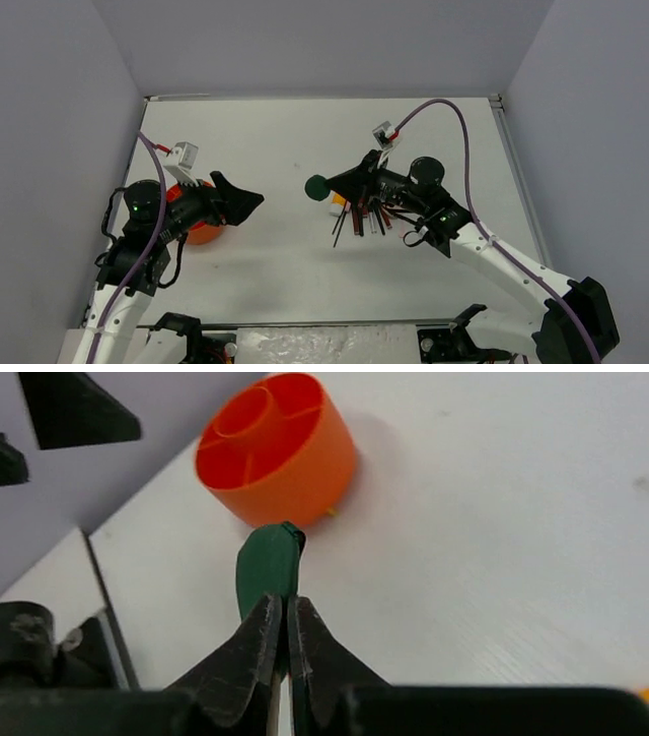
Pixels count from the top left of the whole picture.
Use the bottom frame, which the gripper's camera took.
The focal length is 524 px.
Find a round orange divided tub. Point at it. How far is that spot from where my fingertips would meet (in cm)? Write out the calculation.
Where the fingertips would meet: at (284, 606), depth: about 14.9 cm
Round orange divided tub: at (274, 446), depth: about 47.6 cm
Ahead = object depth - fingertip depth = 47.6 - 14.9 = 32.7 cm
Right of the fingertips: about -0.8 cm
Down from the fingertips: about -9.9 cm
Distance = sqrt(ahead^2 + right^2 + down^2) = sqrt(32.7^2 + (-0.8)^2 + (-9.9)^2) = 34.2 cm
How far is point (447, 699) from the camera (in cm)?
3.4
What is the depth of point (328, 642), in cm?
10.3
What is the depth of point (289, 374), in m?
0.520
